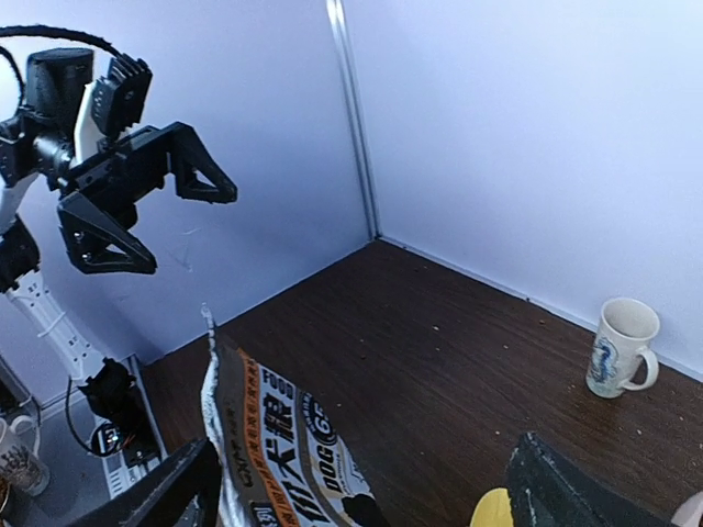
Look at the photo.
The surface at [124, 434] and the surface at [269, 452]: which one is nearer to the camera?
the surface at [269, 452]
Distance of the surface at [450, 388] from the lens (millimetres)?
563 millimeters
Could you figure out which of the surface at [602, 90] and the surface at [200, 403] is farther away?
the surface at [200, 403]
